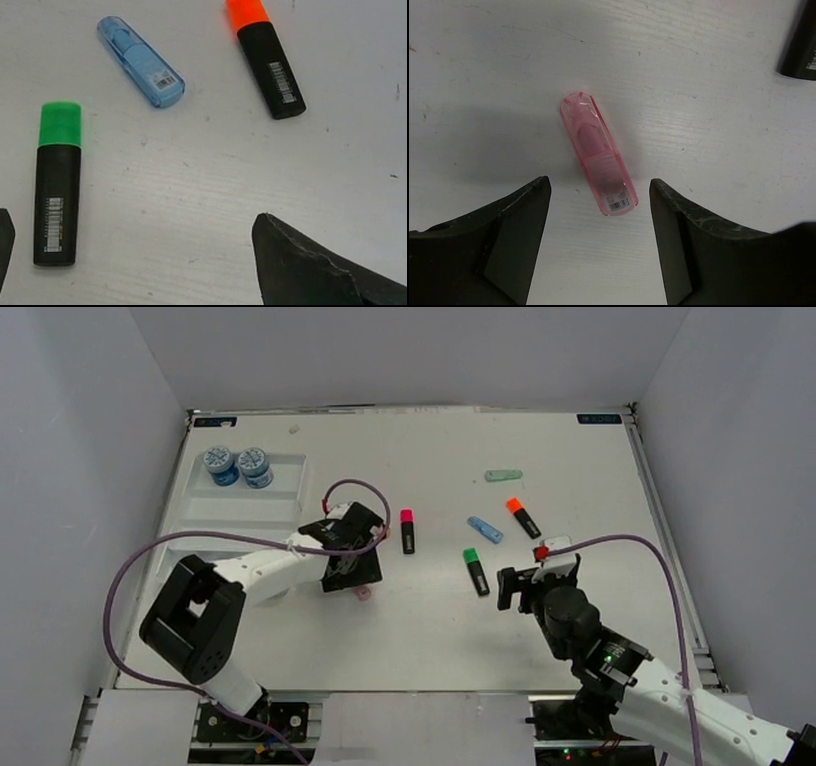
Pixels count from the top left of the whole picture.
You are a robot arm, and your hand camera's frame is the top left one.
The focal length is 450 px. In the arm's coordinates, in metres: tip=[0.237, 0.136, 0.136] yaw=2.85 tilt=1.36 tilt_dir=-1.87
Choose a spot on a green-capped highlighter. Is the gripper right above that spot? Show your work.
Green-capped highlighter: at (58, 184)
Spot straight below the gripper: (139, 299)
Gap right in the picture ≈ -0.049 m
Gap up in the picture ≈ 0.065 m
Picture right, in the arm's axes = (cos(yaw), sin(yaw)) = (cos(2.85), sin(2.85)) = (-0.958, 0.287)
Picture up, in the arm's axes = (-sin(yaw), cos(yaw)) = (-0.287, -0.958)
Move = gap right × picture right + gap up × picture up = -0.049 × (-0.958, 0.287) + 0.065 × (-0.287, -0.958) = (0.028, -0.076) m
Goal = tip + move = (0.237, 0.136) + (0.028, -0.076) = (0.265, 0.060) m
Distance to move = √(0.028² + (-0.076)²) = 0.081 m
Lined up (within 0.02 m)? 0.081 ≥ 0.02, so no
